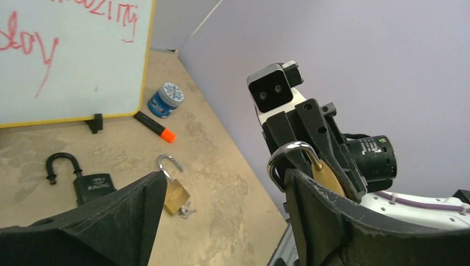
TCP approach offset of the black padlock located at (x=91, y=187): 10.4 cm
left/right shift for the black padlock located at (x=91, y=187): Left 21.8 cm
